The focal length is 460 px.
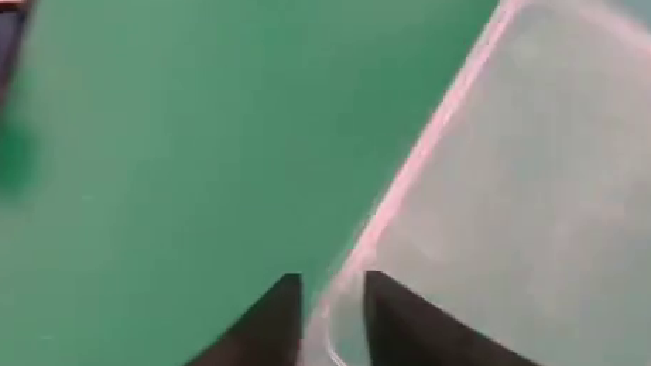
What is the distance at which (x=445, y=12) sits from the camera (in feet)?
0.72

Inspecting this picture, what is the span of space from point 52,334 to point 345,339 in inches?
5.07

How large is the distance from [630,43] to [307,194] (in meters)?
0.15

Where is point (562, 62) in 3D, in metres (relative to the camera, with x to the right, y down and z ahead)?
(0.100, -0.051, 0.207)

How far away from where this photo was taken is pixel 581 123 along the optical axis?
200mm

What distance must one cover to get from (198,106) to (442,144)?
0.371ft

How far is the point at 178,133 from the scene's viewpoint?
213mm

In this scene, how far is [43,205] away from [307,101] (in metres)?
0.14

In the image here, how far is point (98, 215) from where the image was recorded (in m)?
0.20

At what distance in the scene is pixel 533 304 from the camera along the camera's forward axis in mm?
180

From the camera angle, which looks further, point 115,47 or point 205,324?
point 115,47

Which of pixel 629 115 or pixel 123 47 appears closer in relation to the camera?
pixel 629 115

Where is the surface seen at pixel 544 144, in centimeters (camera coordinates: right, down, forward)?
(9.0, -1.5, 19.9)

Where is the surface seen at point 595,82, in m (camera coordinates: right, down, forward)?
(0.112, -0.041, 0.204)

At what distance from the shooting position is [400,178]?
198mm

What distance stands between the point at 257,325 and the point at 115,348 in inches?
5.68

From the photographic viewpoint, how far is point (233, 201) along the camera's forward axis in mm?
200

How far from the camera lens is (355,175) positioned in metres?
0.20

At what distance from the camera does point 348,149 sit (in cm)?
20.3

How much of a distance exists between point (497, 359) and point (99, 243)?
7.29 inches

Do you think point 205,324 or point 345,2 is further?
point 345,2
